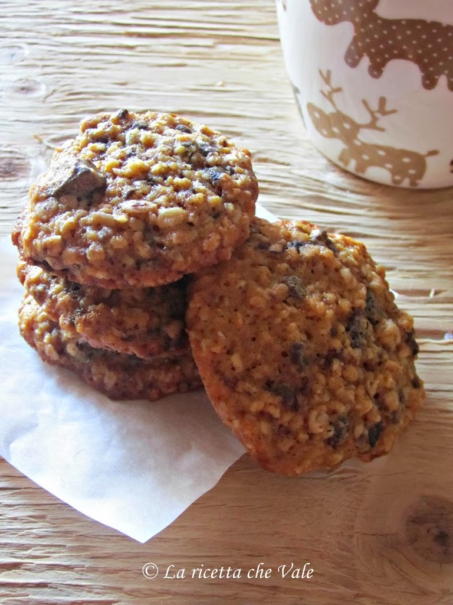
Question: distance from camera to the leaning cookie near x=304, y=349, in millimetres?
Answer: 271 millimetres

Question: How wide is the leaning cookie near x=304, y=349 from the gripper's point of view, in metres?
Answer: 0.072 metres

